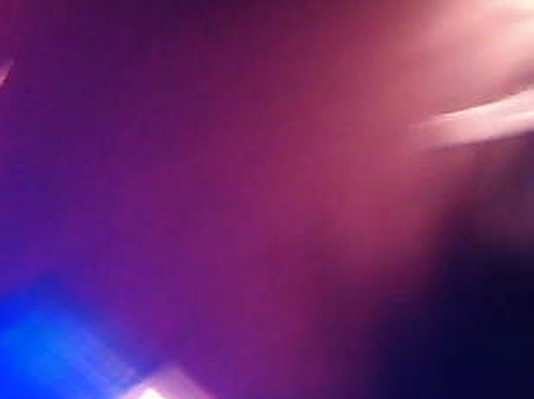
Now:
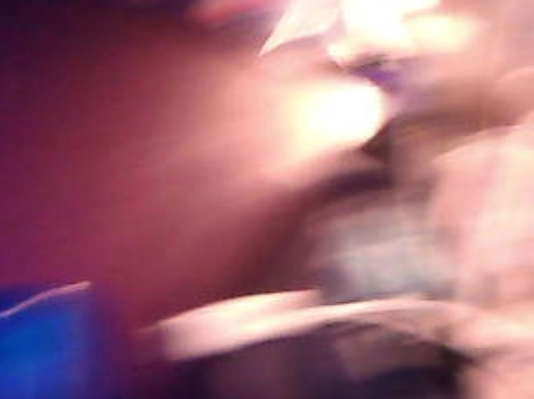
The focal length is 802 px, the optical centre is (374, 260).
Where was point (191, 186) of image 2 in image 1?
[421, 74]
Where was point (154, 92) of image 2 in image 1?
out of view
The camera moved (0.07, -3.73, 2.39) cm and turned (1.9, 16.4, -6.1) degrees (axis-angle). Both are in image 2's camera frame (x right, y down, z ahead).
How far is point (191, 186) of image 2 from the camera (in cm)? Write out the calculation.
Match in image 1: (421, 74)
Lens distortion: small
With the camera's turn undone = (421, 74) rotated by (-1.9, -16.4, 6.1) degrees = (208, 92)
Parallax in y = 92 - 186 = -94 px
Pixels from centre = 92 - 260 = -168 px
Depth = (focal length × move down - pixels from centre × move ahead) / parallax = (802 × (-3.73) - (-168) × 2.39) / (-94) = (-2991.46 - (-401.52)) / (-94) = -2589.94 / (-94) = 27.6 cm
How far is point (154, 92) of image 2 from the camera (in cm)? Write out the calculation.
Match in image 1: out of view, so can't triangulate
Estimated depth ≈ 27.9 cm
